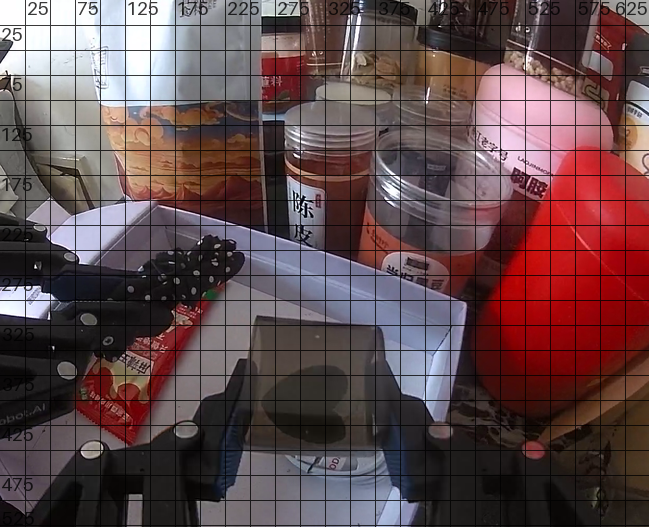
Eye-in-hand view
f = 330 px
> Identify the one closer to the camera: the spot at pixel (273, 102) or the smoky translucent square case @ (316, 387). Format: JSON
{"value": "smoky translucent square case @ (316, 387)"}
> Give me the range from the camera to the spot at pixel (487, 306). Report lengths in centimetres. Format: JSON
{"value_cm": 19}
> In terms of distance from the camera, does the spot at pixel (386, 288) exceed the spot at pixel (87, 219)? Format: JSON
{"value": false}
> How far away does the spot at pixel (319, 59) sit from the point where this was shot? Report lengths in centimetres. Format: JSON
{"value_cm": 26}
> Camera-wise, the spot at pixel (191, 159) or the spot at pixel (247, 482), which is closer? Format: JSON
{"value": "spot at pixel (247, 482)"}
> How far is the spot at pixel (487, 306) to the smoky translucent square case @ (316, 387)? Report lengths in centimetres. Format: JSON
{"value_cm": 15}
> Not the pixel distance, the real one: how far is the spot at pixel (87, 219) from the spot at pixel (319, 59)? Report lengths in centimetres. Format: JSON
{"value_cm": 27}
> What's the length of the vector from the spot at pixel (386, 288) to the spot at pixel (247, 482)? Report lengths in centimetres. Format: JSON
{"value_cm": 14}
